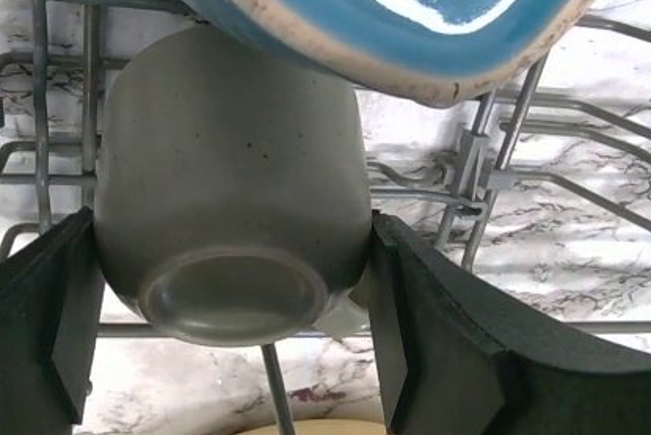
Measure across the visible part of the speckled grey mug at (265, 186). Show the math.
Physical size ~ 5.7 cm
Endpoints: (98, 186), (367, 186)
Size in pixels = 367 - 98 = 269 px
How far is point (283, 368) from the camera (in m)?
0.261
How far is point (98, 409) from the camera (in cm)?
25.6
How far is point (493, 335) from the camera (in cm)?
7.5
